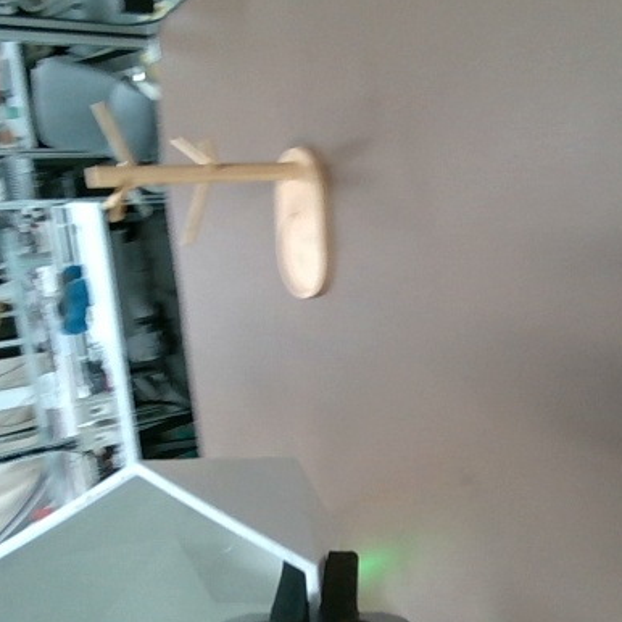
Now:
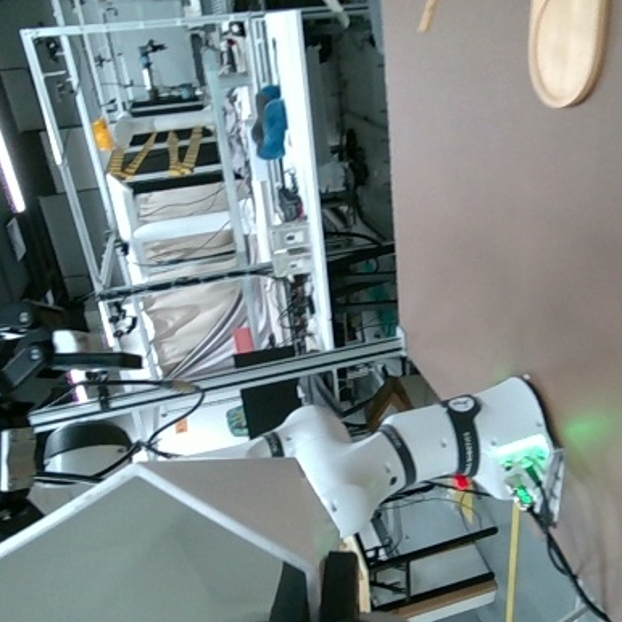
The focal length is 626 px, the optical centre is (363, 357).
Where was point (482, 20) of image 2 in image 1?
[246, 228]
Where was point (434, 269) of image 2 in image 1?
[230, 433]
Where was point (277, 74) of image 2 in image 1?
[81, 256]
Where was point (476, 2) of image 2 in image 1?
[240, 214]
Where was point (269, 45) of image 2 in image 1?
[72, 230]
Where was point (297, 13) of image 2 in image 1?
[99, 203]
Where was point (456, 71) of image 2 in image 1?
[231, 265]
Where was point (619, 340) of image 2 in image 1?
[373, 483]
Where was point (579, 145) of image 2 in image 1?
[323, 327]
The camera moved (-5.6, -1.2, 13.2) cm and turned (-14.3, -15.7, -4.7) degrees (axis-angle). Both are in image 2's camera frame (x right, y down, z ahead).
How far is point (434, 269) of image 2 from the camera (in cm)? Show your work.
In image 1: (230, 433)
Lens distortion: small
Corrected for the turn = (230, 433) rotated by (14.3, 15.7, 4.7) degrees = (405, 271)
Shift in x = 405 - 434 = -29 px
Pixels from centre = 405 - 363 = 42 px
Depth = (focal length × move right - pixels from centre × move ahead) / shift = (626 × (-5.6) - 42 × 13.2) / (-29) = (-3505.6 - 554.4) / (-29) = -4060 / (-29) = 140.0 cm
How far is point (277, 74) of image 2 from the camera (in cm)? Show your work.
In image 1: (81, 256)
Lens distortion: small
Corrected for the turn = (81, 256) rotated by (14.3, 15.7, 4.7) degrees = (271, 84)
Shift in y = 84 - 74 = 10 px
Pixels from centre = 84 - 357 = -273 px
Depth = (focal length × move down - pixels from centre × move ahead) / shift = (626 × (-1.2) - (-273) × 13.2) / 10 = (-751.2 - (-3603.6)) / 10 = 2852.4 / 10 = 285.2 cm
